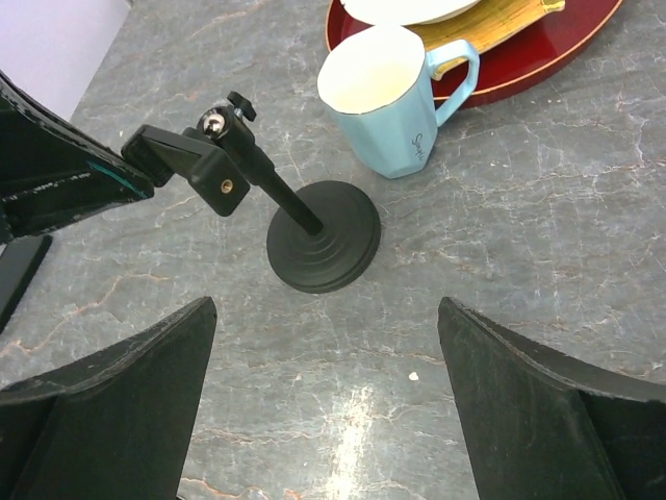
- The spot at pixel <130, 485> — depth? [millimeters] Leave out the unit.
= 87
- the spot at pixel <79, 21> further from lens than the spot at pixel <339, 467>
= yes
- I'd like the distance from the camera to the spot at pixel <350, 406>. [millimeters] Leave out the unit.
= 322
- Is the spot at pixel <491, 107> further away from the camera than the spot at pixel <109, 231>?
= no
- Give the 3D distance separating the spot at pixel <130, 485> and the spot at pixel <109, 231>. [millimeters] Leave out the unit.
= 497
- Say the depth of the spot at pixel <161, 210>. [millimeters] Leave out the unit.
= 494
